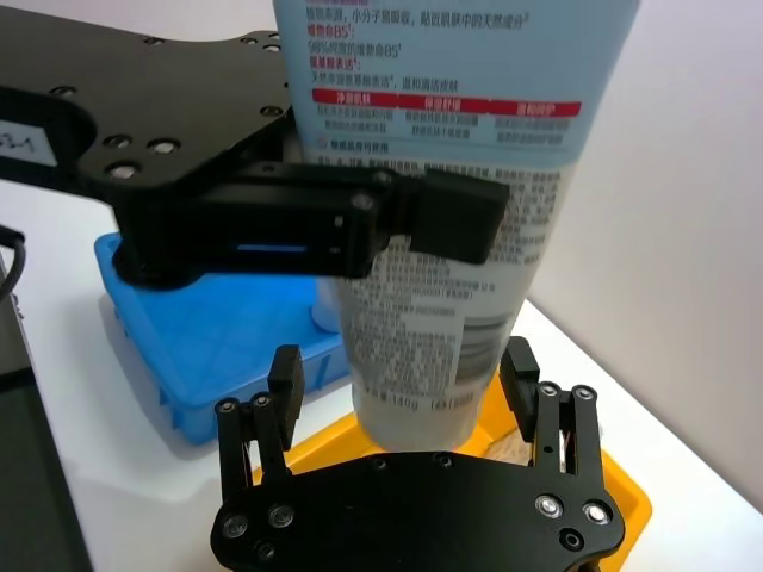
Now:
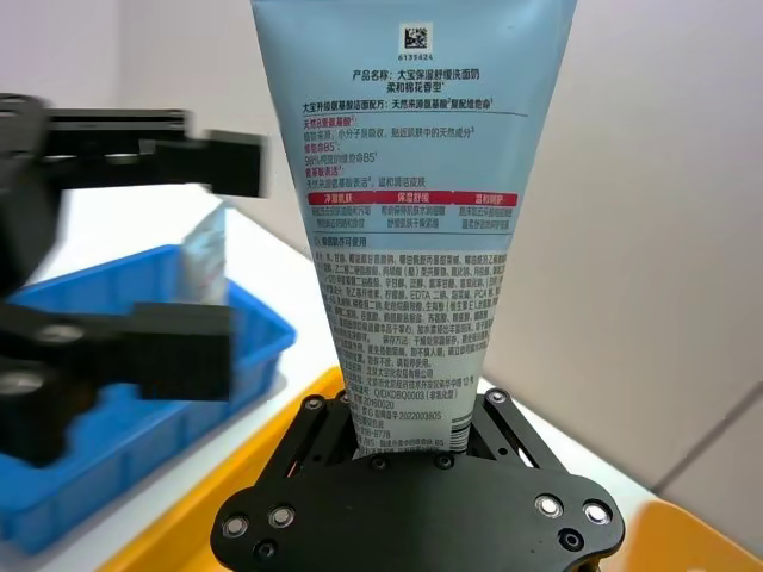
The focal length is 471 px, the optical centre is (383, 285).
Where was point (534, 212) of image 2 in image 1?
[733, 211]
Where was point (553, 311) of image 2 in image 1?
[733, 328]
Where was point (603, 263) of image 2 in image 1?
out of view
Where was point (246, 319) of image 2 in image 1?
hidden
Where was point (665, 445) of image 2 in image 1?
out of view
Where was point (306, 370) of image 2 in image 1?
hidden
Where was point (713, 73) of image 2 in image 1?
out of view
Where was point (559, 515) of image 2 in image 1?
on the gripper
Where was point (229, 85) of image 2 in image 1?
hidden
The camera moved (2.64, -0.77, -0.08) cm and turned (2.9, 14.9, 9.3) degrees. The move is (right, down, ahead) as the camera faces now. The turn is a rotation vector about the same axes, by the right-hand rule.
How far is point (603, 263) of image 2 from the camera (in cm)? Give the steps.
In image 1: out of view, so can't triangulate
Depth by eye ≈ 45.8 cm
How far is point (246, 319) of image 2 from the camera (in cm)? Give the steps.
In image 1: hidden, so can't triangulate
Depth by eye ≈ 44.3 cm
